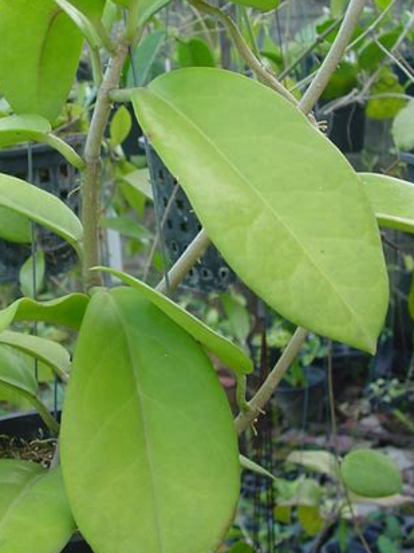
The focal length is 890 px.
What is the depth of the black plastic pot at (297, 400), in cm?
213.9
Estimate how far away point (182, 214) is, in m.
1.07
